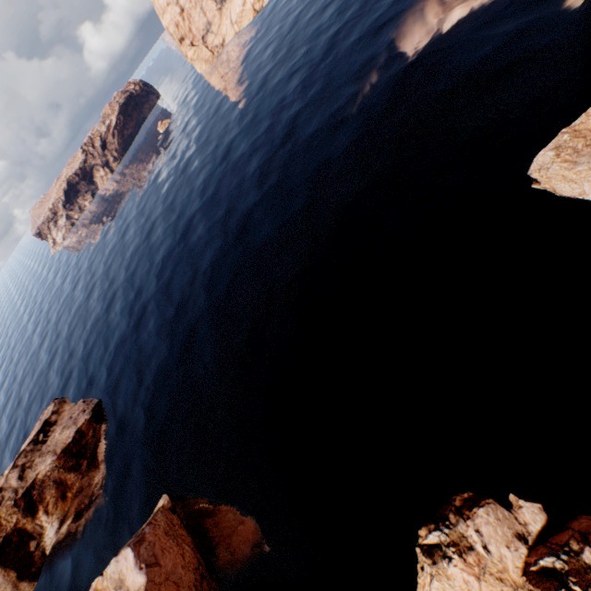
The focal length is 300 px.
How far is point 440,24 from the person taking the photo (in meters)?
38.9

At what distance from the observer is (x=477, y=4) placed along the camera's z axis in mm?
36094

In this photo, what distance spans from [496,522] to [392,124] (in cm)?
3922

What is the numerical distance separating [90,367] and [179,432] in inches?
1528

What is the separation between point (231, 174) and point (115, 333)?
4061 centimetres

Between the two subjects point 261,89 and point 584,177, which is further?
point 261,89

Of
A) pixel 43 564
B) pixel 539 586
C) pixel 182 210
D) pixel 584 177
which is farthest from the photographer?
pixel 182 210

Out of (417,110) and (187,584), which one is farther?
(417,110)

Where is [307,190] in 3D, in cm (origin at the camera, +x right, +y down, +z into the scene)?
(163, -1476, 4162)

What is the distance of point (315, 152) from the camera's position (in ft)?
145

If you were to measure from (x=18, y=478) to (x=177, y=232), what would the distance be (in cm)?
4879

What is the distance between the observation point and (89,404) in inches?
2110

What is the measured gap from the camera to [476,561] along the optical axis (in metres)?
15.7

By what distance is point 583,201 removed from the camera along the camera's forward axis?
21.0 metres

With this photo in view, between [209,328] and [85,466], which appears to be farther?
[85,466]

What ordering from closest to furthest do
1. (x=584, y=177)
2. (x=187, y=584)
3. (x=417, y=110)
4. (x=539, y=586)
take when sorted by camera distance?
(x=539, y=586)
(x=584, y=177)
(x=187, y=584)
(x=417, y=110)

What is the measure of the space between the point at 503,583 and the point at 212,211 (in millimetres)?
59216

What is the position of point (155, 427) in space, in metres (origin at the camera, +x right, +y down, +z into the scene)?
(-19.06, 17.92, 40.25)

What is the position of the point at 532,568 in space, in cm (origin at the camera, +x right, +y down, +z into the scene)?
(1166, 1343, 1455)

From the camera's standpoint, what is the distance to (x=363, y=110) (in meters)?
41.3

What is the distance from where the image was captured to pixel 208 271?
49.0 metres

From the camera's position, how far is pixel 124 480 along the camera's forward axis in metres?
39.6

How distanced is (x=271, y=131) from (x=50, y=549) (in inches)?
3019
